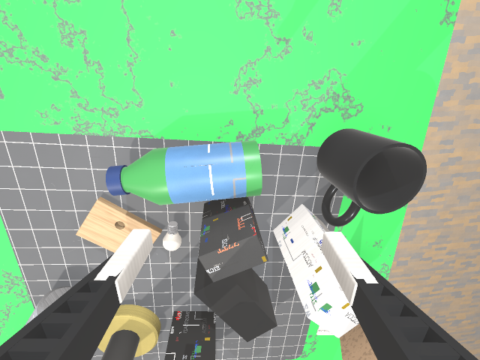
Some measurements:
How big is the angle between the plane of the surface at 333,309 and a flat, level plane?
about 0 degrees
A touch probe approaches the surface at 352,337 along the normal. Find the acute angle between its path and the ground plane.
about 35 degrees
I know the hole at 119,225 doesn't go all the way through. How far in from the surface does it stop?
about 0.3 inches
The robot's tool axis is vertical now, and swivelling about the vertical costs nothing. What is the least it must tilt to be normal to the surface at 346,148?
about 90 degrees
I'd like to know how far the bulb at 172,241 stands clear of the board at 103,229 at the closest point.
about 0.2 inches
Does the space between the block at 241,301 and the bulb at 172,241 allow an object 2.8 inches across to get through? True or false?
false
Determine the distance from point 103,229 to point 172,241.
about 3.3 inches
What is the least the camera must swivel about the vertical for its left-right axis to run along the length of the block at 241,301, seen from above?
about 56 degrees
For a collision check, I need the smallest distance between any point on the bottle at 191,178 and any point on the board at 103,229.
about 1.4 inches
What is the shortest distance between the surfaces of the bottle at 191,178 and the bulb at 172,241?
about 1.5 inches
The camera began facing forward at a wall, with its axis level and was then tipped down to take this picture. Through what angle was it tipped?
about 68 degrees
